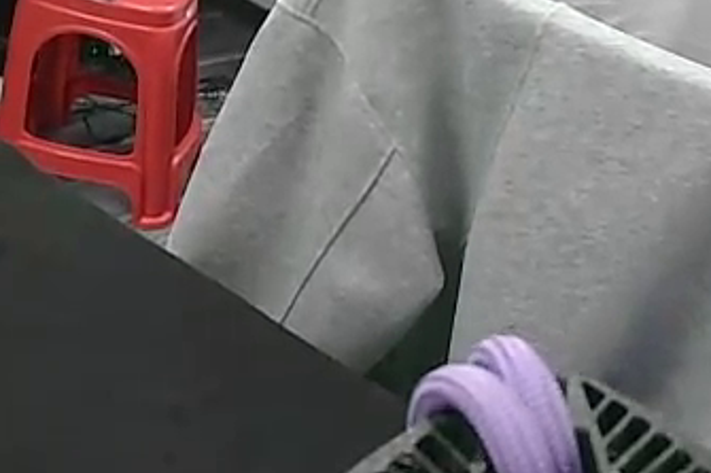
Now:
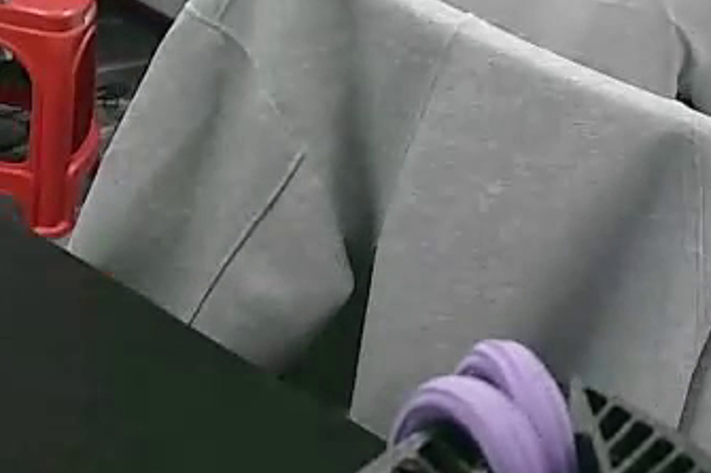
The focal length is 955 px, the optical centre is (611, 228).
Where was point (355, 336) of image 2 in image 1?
[444, 333]
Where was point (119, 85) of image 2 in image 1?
[221, 78]
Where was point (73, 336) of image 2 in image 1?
[170, 333]
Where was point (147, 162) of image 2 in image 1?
[242, 157]
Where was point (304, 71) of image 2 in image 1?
[394, 64]
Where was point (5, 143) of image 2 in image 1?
[114, 135]
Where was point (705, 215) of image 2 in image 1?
out of view
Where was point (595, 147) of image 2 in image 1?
[690, 140]
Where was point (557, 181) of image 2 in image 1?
[649, 176]
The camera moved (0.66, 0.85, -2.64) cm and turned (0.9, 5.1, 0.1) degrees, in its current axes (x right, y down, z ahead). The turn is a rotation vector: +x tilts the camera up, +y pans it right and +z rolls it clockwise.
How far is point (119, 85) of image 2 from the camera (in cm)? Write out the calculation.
Match in image 1: (221, 78)
Lens distortion: small
Corrected for the turn = (221, 78) rotated by (-0.9, -5.1, -0.1) degrees = (119, 88)
Shift in y = 88 - 85 = 3 px, too small to triangulate
Depth by eye ≈ 217.2 cm
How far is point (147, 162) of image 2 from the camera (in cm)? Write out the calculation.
Match in image 1: (242, 157)
Lens distortion: small
Corrected for the turn = (242, 157) rotated by (-0.9, -5.1, -0.1) degrees = (141, 170)
Shift in y = 170 - 162 = 8 px, too small to triangulate
Depth by eye ≈ 79.9 cm
